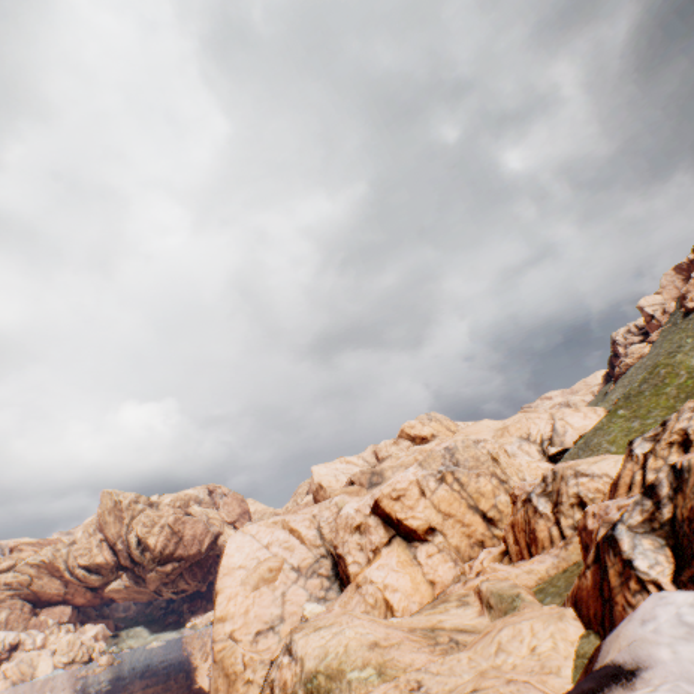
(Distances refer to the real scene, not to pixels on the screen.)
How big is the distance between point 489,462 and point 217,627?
4310 centimetres

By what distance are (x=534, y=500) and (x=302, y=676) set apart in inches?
1136

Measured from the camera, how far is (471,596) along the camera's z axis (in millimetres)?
35194

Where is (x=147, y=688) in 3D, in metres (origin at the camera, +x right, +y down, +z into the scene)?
(-31.13, 53.79, 74.44)

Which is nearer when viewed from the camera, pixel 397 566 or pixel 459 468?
pixel 397 566

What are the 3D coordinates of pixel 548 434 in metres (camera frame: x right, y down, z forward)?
(33.70, 14.89, 78.64)

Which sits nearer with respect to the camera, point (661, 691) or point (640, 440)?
point (661, 691)

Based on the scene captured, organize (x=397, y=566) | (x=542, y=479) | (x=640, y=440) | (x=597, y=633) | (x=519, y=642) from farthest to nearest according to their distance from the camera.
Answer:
(x=397, y=566)
(x=542, y=479)
(x=640, y=440)
(x=519, y=642)
(x=597, y=633)

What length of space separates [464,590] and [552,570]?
682 centimetres

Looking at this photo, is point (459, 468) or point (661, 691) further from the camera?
point (459, 468)

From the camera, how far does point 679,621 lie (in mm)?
4964

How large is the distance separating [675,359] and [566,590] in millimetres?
58029

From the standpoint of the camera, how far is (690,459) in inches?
659

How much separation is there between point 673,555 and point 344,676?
16.9 metres

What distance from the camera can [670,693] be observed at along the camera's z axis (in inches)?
147

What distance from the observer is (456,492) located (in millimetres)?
63941

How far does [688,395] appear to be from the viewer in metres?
62.8

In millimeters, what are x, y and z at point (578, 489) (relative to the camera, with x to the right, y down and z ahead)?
(20465, 12760, 41402)

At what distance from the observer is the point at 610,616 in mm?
17073

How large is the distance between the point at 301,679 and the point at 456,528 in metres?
40.6

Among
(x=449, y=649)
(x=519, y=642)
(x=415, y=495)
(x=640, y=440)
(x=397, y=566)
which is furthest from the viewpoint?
(x=415, y=495)

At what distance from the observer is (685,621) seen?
4.93 meters

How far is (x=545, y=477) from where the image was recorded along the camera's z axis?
1843 inches
